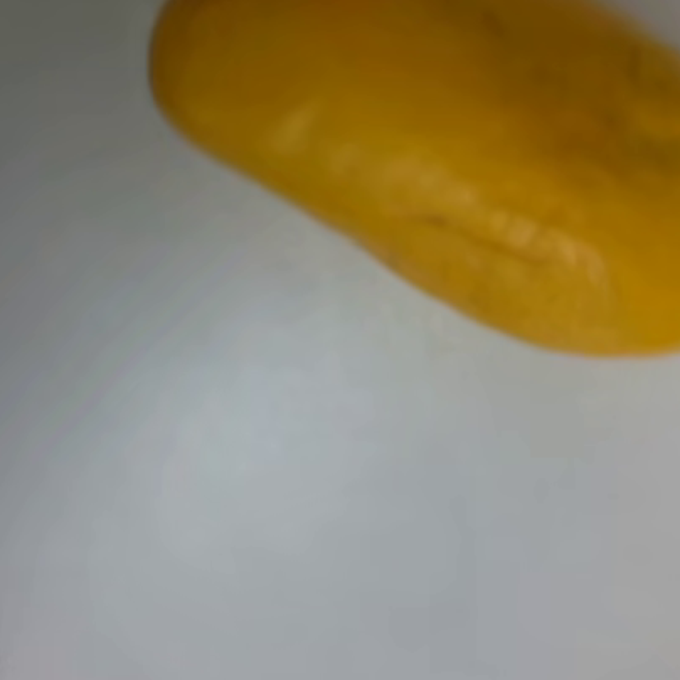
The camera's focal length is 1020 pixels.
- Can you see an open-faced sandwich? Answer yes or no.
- No
